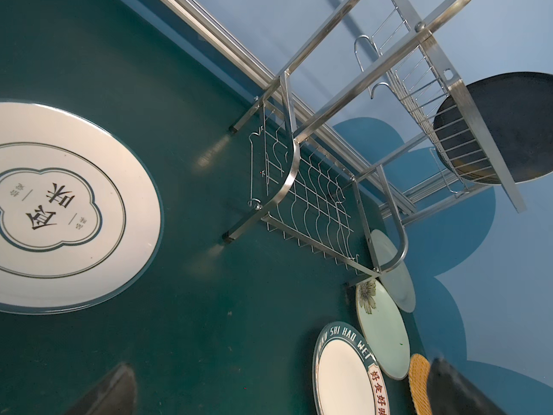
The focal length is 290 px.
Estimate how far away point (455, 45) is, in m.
0.613
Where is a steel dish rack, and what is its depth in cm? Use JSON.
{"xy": [306, 198], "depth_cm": 60.6}
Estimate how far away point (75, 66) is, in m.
0.352
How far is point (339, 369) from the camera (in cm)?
45.9
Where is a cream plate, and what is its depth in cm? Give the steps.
Pixel: (22, 209)
Opposite edges: (4, 310), (40, 105)
Size in the image = sqrt((40 - 4)^2 + (310 - 105)^2) = 208 px
Actual size: about 18.4 cm
Depth = focal length * actual size / size in the image = 290 * 18.4 / 208 = 25.7 cm
